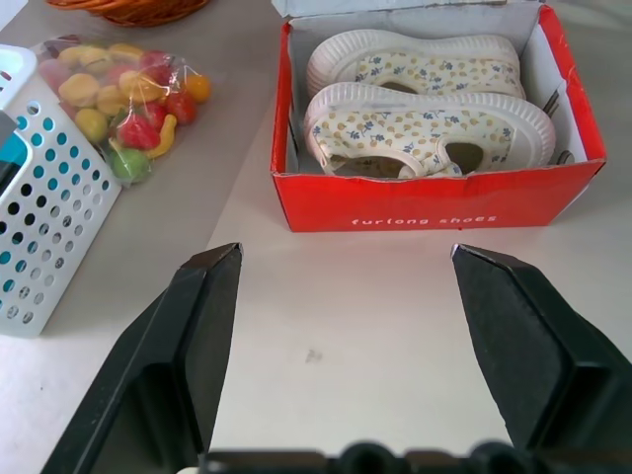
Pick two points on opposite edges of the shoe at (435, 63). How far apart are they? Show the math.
True span ~ 14.5 cm
Endpoints: (309, 62), (519, 64)
Apparent span = sqrt((519 - 309)**2 + (64 - 62)**2) = 210 px
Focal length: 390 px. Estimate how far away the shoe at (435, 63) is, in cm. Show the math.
Distance from the camera = focal length * true span / apparent span = 390 * 14.5 / 210 = 26.9 cm
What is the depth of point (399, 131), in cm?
23.3
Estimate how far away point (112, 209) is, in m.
0.288
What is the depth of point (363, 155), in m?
0.238
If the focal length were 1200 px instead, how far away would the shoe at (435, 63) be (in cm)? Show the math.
Distance from the camera = focal length * true span / apparent span = 1200 * 14.5 / 210 = 82.9 cm
